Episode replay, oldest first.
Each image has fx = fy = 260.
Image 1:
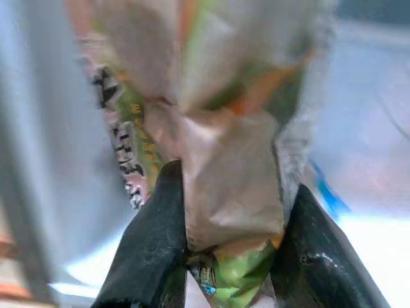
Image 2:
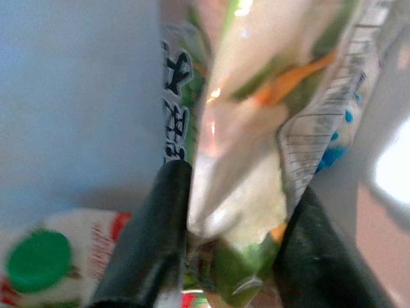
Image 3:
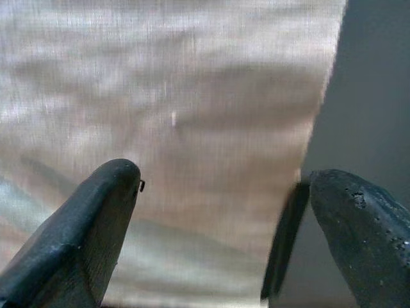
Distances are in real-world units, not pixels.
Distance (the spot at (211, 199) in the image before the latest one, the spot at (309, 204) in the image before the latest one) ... 1 inch
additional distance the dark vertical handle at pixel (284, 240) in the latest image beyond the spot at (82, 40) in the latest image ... 3 inches
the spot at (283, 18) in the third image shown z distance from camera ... 5 inches
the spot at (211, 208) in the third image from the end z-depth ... 2 inches
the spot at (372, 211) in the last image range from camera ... 3 inches
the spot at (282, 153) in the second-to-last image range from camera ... 2 inches
